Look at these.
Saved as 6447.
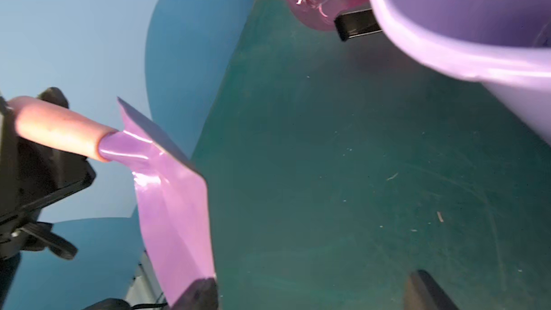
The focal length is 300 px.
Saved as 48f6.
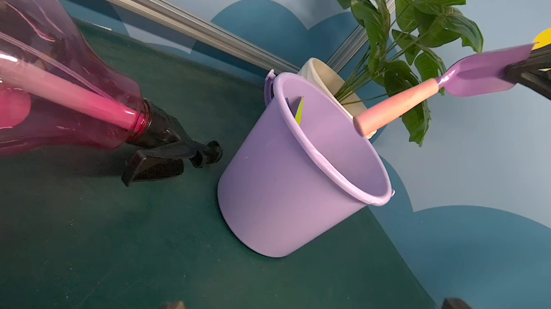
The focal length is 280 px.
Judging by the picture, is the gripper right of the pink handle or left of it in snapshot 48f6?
left
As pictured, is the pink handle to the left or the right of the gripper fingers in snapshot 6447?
left
